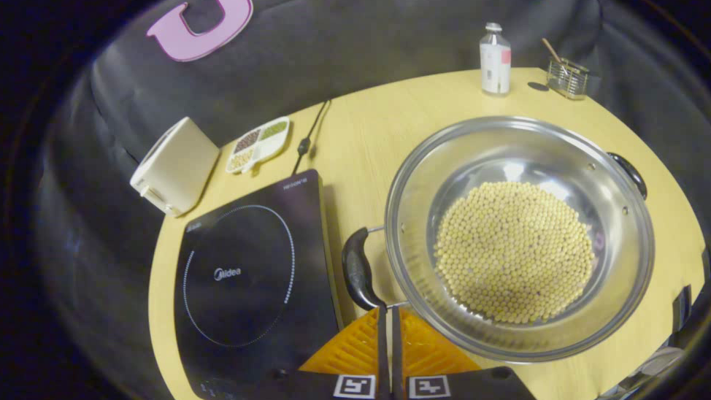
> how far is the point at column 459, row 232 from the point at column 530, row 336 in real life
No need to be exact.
About 152mm.
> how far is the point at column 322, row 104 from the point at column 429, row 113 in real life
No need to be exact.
About 286mm.
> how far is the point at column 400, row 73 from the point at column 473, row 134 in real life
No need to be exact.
About 391mm.
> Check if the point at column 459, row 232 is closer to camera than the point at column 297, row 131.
Yes
